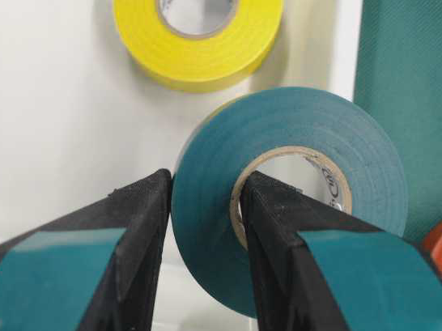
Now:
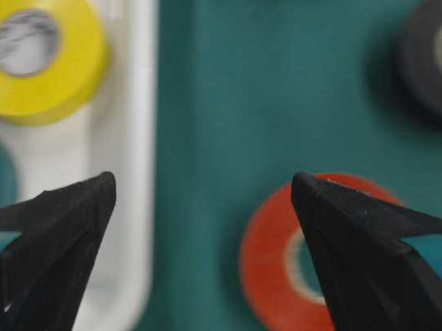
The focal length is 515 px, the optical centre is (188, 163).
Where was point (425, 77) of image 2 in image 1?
out of view
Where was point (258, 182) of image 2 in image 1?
[433, 196]
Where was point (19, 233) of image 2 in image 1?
on the gripper
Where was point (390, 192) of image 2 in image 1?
out of view
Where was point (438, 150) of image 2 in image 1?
out of view
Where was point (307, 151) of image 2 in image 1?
out of view
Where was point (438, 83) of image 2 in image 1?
out of view
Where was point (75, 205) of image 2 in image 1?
on the gripper
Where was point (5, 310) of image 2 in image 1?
on the gripper
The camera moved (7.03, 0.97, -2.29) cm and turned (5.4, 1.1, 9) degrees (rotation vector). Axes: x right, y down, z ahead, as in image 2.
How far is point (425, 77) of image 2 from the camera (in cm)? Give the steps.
In image 1: out of view, so can't triangulate
Estimated depth ≈ 22.7 cm
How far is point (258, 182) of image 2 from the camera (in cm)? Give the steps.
In image 1: (433, 196)
Lens distortion: small
Without the rotation = (433, 196) rotated by (-5.4, -1.1, -9) degrees = (429, 206)
Parallax in x = 429 − 258 = 171 px
Pixels from centre = 429 − 188 = 241 px
Depth = (focal length × move right − pixels from centre × move ahead) / parallax = (515 × 7.03 − 241 × (-2.29)) / 171 = (3620.45 − (-551.89)) / 171 = 4172.34 / 171 = 24.4 cm
